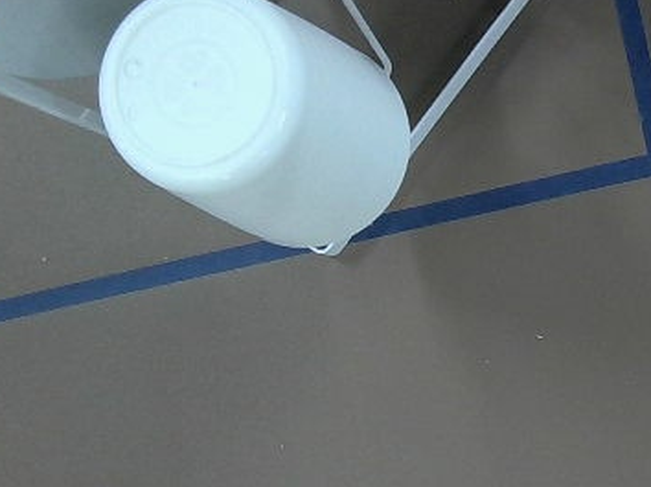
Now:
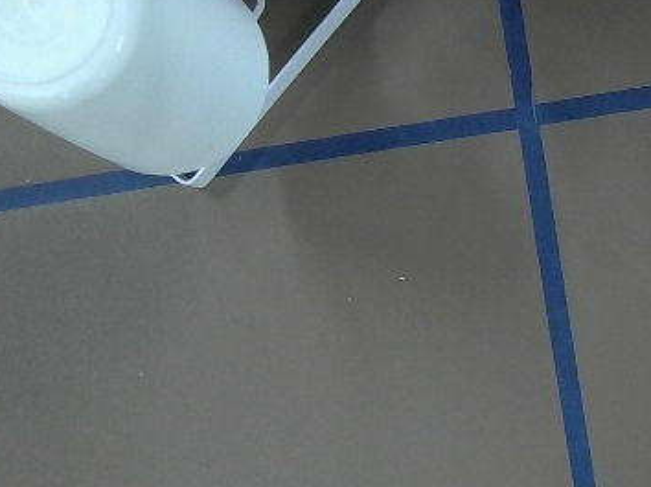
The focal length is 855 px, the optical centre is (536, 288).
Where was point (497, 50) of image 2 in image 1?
[626, 97]
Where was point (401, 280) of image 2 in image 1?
[539, 338]
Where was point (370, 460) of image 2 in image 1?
out of view
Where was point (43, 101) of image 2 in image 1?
[207, 183]
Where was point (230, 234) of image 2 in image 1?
[365, 300]
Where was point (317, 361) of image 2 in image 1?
[457, 426]
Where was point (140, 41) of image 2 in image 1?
[301, 116]
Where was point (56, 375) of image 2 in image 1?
[199, 451]
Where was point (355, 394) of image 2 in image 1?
[498, 459]
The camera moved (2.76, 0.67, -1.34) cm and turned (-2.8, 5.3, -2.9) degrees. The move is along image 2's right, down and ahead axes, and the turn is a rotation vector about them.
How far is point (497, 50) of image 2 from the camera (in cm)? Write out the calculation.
Same point in image 1: (626, 97)
Lens distortion: small
Without the rotation = (626, 97) rotated by (2.8, -5.3, 2.9) degrees = (558, 57)
Disparity in x = 558 - 497 = 61 px
Pixels from centre = 558 - 536 = 22 px
Depth = (focal length × move right - pixels from centre × move ahead) / disparity = (855 × 2.76 - 22 × (-1.34)) / 61 = (2359.8 - (-29.48)) / 61 = 2389.28 / 61 = 39.2 cm
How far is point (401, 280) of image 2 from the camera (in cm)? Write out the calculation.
Same point in image 1: (539, 338)
Lens distortion: small
Without the rotation = (539, 338) rotated by (2.8, -5.3, 2.9) degrees = (458, 294)
Disparity in x = 458 - 401 = 57 px
Pixels from centre = 458 - 536 = -78 px
Depth = (focal length × move right - pixels from centre × move ahead) / disparity = (855 × 2.76 - (-78) × (-1.34)) / 57 = (2359.8 - 104.52) / 57 = 2255.28 / 57 = 39.6 cm
